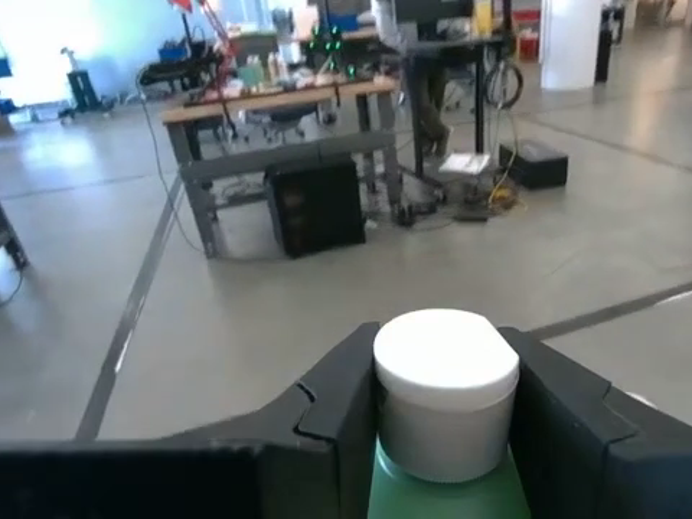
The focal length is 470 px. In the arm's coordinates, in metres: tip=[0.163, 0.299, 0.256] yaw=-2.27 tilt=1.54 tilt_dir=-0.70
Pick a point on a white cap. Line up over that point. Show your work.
White cap: at (444, 378)
Spot straight below the gripper: (439, 345)
Gap right in the image ≈ -0.002 m
Gap up in the image ≈ -0.026 m
Image right, in the arm's axes = (cos(yaw), sin(yaw)) = (cos(-2.27), sin(-2.27)) = (-0.644, -0.765)
Image up, in the arm's axes = (-sin(yaw), cos(yaw)) = (0.765, -0.644)
Move = gap right * image right + gap up * image up = -0.002 * (-0.644, -0.765) + (-0.026) * (0.765, -0.644) = (-0.019, 0.018) m
Target = tip + move = (0.163, 0.299) + (-0.019, 0.018) = (0.144, 0.317) m
Length of the move = sqrt((-0.019)^2 + 0.018^2) = 0.026 m
Lined up before moving (within 0.02 m)? 0.026 >= 0.02, so no
